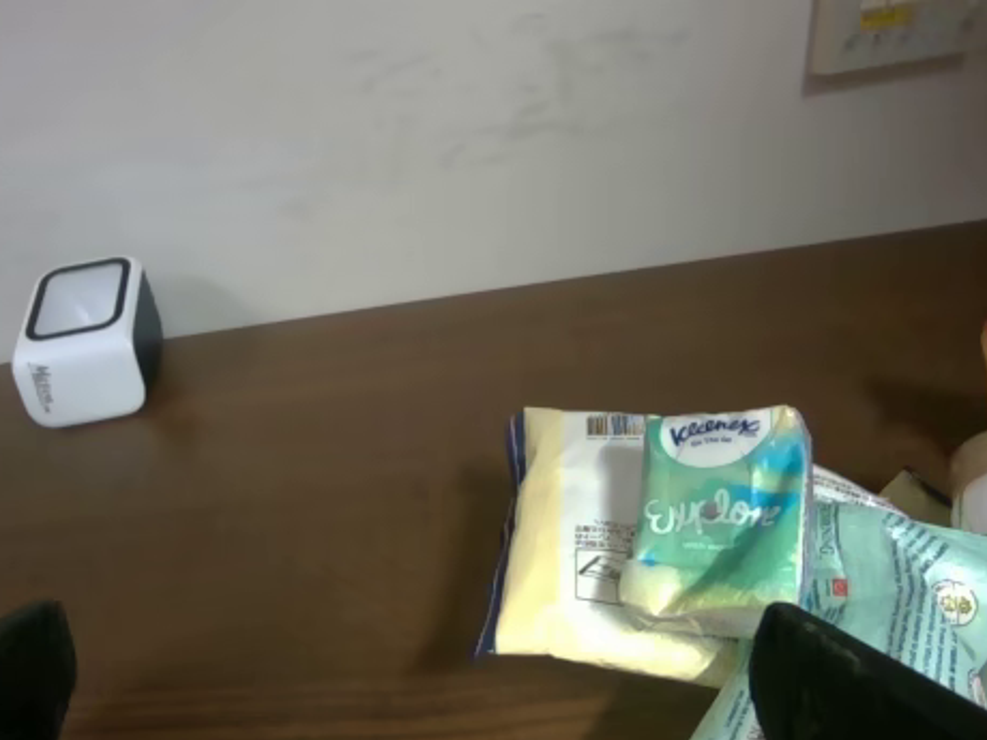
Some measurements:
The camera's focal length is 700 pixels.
the green tissue pack seen at (719, 515) lateral offset from jaws ... Right: 100 mm.
gripper tip distance to the teal packet seen at (930, 601) ... 177 mm.
sideways move to the yellow-and-white packet seen at (586, 539) ... Right: 64 mm.
